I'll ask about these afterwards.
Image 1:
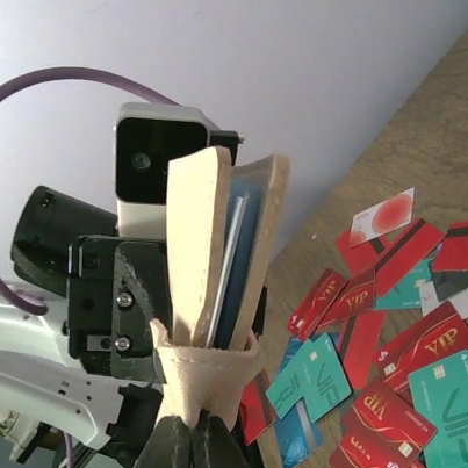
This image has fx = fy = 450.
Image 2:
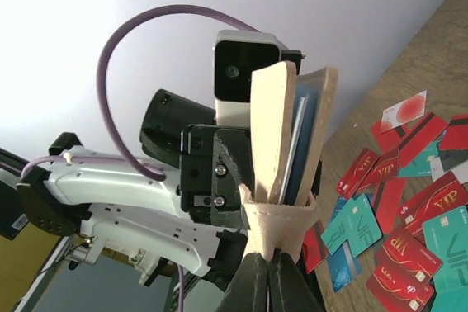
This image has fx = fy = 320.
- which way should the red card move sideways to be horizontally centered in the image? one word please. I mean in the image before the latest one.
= left
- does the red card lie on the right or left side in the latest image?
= right
